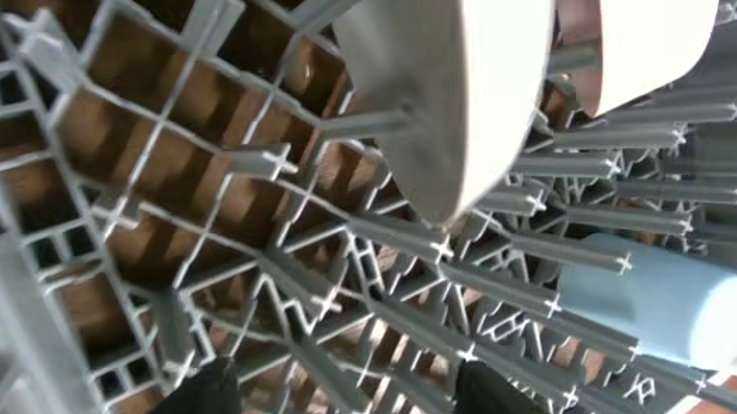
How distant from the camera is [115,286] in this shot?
20.1cm

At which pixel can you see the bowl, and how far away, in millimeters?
(632, 23), 198 millimeters

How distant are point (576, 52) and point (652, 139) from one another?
8.7 cm

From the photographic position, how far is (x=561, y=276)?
1.033 ft

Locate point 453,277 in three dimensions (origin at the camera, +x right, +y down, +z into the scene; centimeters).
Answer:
(5.2, 4.3, 28.1)

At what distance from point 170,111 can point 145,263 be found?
73mm

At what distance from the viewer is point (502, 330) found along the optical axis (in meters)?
0.314

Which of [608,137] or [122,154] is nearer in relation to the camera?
[122,154]

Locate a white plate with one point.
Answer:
(464,93)

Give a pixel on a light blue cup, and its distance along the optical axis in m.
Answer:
[653, 308], 0.268 m

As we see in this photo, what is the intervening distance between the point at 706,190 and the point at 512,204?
18.4 centimetres

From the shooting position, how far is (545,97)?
0.320m

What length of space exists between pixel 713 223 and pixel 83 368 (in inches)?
18.21

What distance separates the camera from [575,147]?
306 mm

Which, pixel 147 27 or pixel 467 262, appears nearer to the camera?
pixel 147 27

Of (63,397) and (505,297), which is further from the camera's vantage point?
(505,297)

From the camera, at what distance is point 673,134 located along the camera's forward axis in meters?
0.257

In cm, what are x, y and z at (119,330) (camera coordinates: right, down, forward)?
(-12.0, 6.0, 21.2)

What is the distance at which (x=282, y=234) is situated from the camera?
233 mm

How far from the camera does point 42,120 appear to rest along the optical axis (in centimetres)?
18.2
